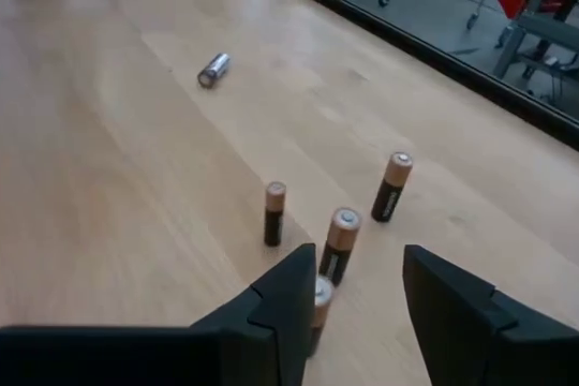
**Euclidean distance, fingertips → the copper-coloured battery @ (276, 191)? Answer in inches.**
around 2.9 inches

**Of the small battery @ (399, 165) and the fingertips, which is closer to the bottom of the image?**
the fingertips

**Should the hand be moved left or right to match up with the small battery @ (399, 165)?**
right

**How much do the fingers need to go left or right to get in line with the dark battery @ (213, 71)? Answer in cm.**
left 11.5 centimeters

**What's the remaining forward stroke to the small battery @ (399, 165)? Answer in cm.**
around 9.2 centimeters

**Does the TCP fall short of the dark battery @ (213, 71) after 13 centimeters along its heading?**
yes

